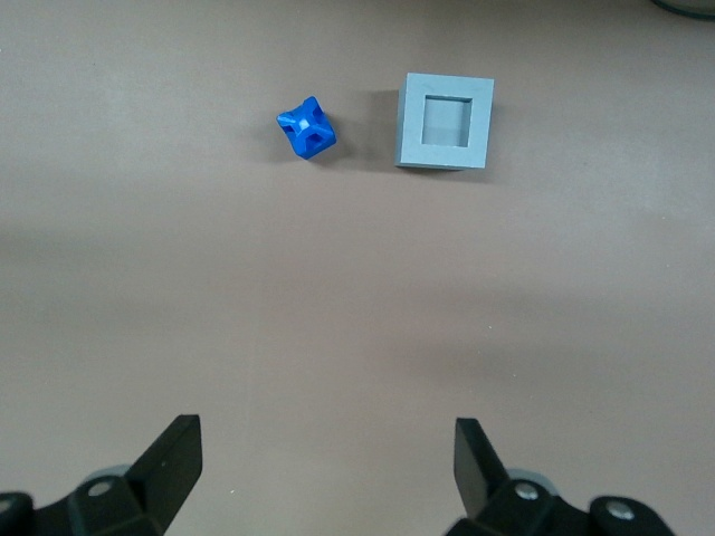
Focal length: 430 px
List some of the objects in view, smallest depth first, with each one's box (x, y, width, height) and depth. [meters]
1. small blue plastic block: [277, 96, 59, 64], 0.432 m
2. small blue plastic block: [395, 73, 99, 97], 0.462 m

